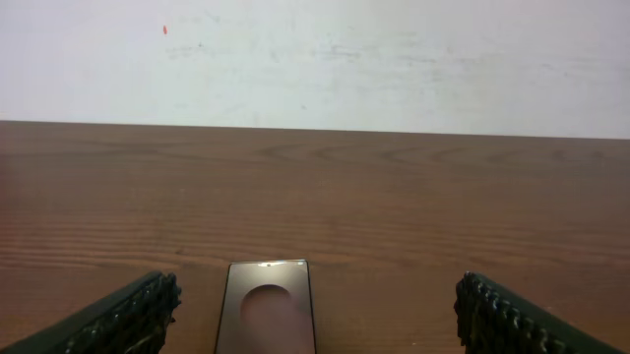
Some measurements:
1. what's the side-to-side gap from the fingers to the phone located at 266,324
Tell me briefly.
From here, 4.2 cm left.
2. If the gripper moves 20 cm in the direction it points, is it still short of the phone located at 266,324, or not? Reply YES or NO.
NO
3. How far should the fingers shift up or down, in the wrist frame, to be in line with the phone located at 266,324? Tell me briefly.
You need 15.3 cm down.
